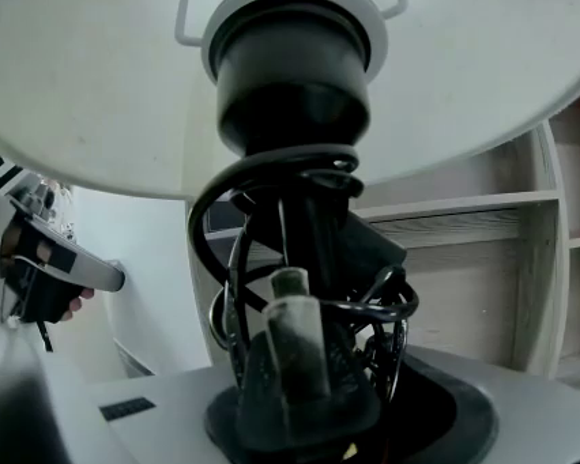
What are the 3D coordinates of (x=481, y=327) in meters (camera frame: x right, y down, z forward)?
(0.346, 0.182, 0.251)

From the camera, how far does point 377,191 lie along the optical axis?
362 millimetres

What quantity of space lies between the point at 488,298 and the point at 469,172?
9.56 inches

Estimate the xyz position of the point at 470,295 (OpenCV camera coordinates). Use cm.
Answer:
(32.0, 11.8, 26.8)

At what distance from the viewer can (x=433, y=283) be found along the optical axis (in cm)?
30.7

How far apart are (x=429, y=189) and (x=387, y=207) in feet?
0.53

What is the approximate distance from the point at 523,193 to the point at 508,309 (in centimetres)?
24.6

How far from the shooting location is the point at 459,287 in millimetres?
280

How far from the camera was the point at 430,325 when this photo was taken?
1.008 feet

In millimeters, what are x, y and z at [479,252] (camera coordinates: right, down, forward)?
(328, 34, 259)

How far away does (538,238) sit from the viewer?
6.16 inches

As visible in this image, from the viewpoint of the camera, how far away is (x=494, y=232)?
237 millimetres

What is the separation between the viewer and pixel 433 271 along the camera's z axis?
0.31 meters

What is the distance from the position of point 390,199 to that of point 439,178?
0.329 feet

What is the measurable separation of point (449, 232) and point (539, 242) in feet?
0.49

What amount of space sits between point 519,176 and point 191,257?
2.034ft

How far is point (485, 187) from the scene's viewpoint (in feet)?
0.83

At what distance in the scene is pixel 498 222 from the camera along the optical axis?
0.23 m
